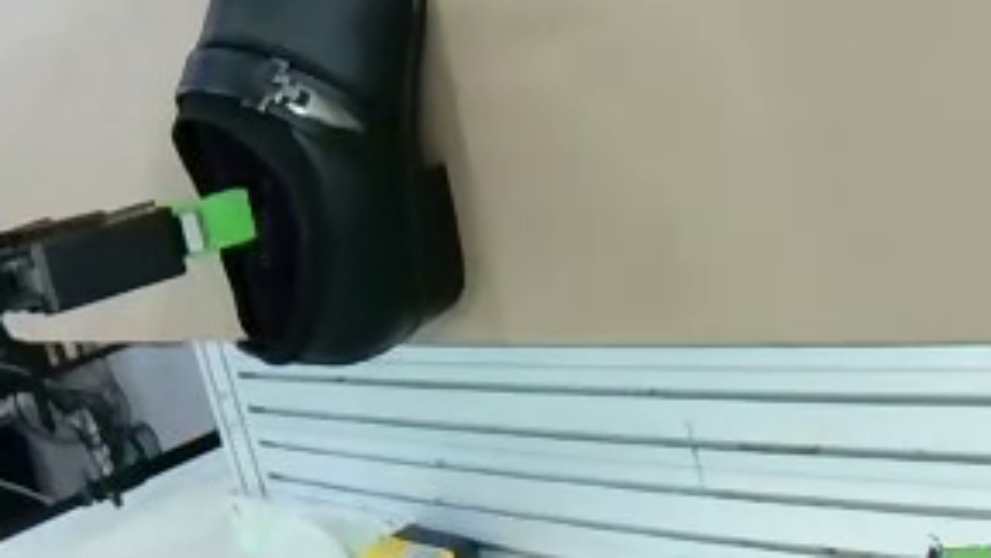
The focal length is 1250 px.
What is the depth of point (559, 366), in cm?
74.6
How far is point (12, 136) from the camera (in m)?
0.860
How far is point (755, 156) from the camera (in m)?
0.443
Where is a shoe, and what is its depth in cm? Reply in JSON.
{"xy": [304, 70], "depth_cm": 49.8}
